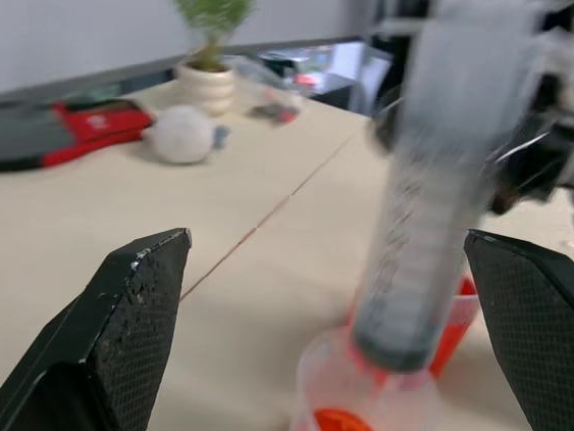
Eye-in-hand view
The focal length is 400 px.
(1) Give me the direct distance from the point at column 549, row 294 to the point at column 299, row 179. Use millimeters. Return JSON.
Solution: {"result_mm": 470}
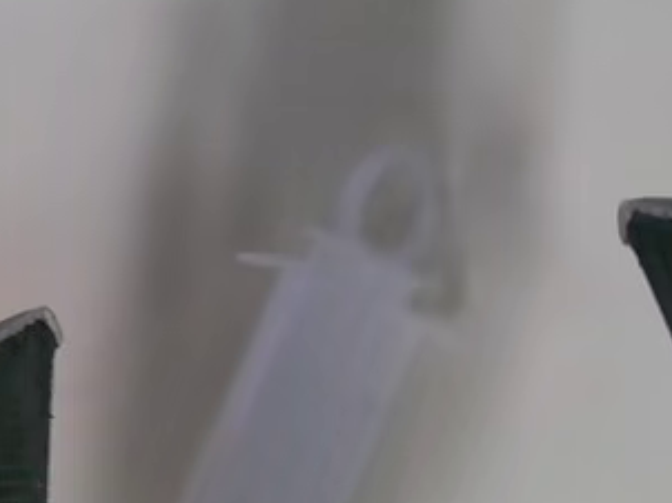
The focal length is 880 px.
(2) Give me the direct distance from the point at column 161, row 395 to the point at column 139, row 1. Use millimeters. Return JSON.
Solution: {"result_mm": 107}
